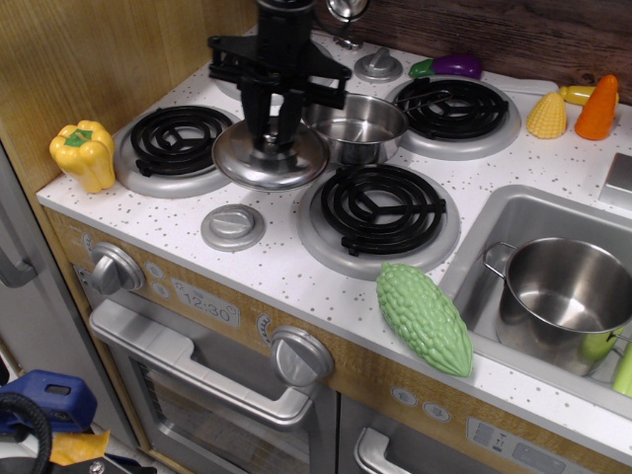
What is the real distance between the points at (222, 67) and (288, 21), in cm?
7.0
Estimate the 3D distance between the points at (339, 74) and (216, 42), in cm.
8.9
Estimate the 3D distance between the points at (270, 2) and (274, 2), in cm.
0.3
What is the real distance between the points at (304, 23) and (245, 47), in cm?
4.7
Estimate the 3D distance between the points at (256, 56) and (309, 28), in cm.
4.4
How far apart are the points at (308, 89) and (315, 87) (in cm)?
0.6
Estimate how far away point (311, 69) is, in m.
0.414
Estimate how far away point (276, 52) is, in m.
0.406
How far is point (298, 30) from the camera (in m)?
0.391
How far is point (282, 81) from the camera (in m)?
0.431
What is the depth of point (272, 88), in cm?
43.4
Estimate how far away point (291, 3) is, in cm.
37.5
